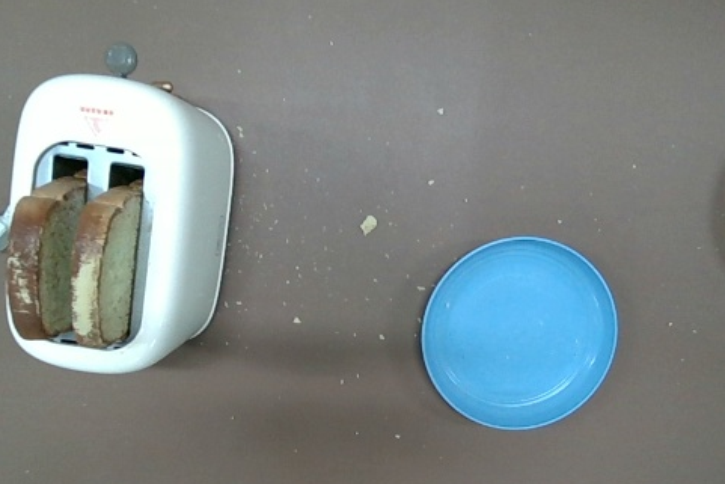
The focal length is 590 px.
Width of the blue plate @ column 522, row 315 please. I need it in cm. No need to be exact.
Approx. 20 centimeters
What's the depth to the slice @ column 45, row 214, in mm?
Approx. 367 millimeters
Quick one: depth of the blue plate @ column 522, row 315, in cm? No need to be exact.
Approx. 60 centimeters
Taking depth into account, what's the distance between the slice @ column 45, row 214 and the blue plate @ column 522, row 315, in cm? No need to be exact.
Approx. 44 centimeters
